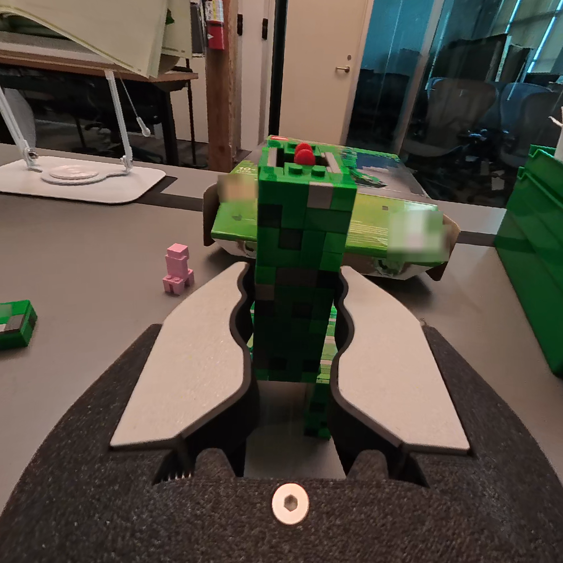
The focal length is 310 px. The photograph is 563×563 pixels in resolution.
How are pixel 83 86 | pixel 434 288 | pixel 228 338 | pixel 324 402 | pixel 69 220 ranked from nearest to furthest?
pixel 228 338 → pixel 324 402 → pixel 434 288 → pixel 69 220 → pixel 83 86

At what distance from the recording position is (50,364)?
0.679 ft

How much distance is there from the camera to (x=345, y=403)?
0.225 ft

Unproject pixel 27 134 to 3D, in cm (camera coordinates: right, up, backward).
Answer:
(-169.6, 98.2, -217.0)

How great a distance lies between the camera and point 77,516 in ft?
0.167

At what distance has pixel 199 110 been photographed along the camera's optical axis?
362.3 centimetres

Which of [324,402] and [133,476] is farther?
[324,402]

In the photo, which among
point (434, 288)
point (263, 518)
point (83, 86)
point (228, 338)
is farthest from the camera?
point (83, 86)

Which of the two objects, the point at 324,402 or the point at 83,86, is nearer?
the point at 324,402

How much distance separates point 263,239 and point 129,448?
0.072 m

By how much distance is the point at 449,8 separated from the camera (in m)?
3.181

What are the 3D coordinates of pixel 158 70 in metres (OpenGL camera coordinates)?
(-0.149, 0.255, -0.389)

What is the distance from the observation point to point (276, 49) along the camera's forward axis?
4.300 feet

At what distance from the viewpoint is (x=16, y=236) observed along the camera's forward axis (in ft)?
1.105

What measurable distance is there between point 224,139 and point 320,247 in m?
2.574

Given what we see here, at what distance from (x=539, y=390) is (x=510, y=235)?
0.231m

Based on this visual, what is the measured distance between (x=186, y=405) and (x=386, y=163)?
1.532 ft

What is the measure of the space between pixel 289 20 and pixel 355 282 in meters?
3.904

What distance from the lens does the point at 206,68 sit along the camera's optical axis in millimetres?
2183

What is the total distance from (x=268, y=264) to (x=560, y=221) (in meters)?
0.303

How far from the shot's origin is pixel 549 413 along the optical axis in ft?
0.667

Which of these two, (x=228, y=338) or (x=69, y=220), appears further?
(x=69, y=220)

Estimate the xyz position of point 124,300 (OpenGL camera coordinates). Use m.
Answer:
(-0.132, -0.017, -0.265)
